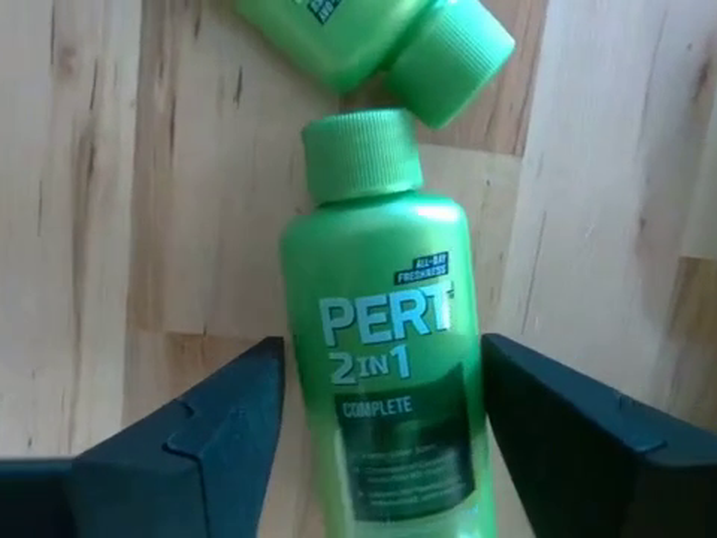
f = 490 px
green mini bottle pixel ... column 378, row 351
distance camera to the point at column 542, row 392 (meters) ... 0.079
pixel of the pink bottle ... Not visible
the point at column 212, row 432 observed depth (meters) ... 0.063
